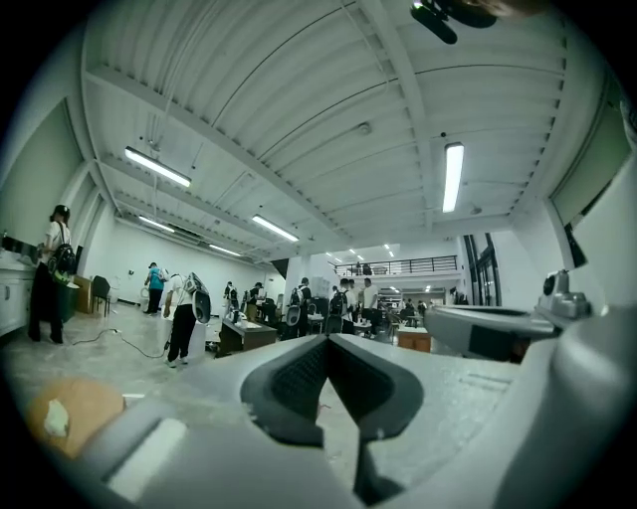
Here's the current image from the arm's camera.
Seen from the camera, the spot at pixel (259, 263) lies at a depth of 4.94 m.
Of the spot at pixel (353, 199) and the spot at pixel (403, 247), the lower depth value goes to the spot at pixel (353, 199).
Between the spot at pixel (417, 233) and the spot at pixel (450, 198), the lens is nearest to the spot at pixel (450, 198).
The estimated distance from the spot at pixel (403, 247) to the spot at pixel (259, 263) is 4.56 m.
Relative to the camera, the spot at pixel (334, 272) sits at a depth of 4.54 m.
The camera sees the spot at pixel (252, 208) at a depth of 2.82 m.
